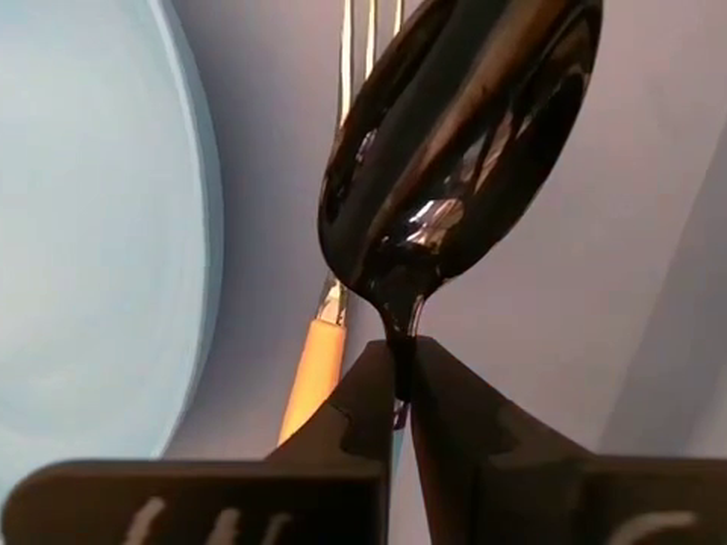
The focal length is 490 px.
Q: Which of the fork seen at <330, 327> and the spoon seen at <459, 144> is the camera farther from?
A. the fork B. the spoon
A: A
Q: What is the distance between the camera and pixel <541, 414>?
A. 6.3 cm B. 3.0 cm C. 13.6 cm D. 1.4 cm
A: C
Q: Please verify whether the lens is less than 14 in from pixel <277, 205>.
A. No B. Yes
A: B
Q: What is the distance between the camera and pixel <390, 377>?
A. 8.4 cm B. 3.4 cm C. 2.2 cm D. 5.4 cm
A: A
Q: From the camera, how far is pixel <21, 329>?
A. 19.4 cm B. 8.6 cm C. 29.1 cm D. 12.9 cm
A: A
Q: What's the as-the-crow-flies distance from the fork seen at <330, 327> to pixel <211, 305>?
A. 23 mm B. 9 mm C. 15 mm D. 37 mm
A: D
